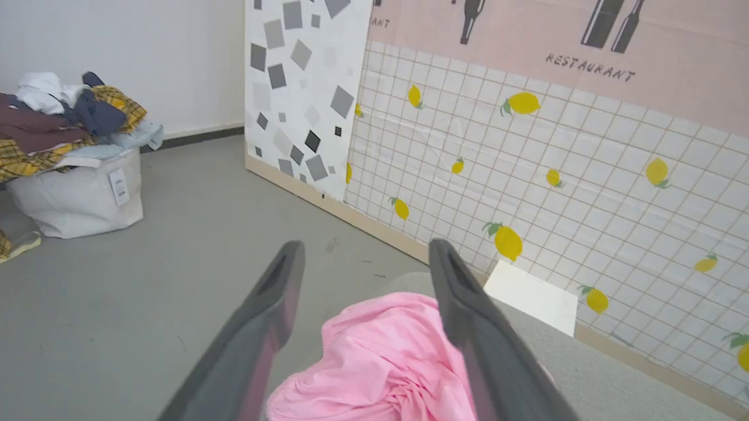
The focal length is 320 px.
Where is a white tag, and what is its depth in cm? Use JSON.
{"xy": [117, 177], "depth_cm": 96.0}
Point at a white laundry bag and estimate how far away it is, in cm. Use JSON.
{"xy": [81, 201], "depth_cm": 92.1}
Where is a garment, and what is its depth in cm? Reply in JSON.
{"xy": [40, 130], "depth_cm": 76.7}
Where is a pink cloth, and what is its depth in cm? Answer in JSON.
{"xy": [386, 381], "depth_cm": 29.6}
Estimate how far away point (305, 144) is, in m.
1.215
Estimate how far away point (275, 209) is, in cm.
128.9
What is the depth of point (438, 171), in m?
0.953
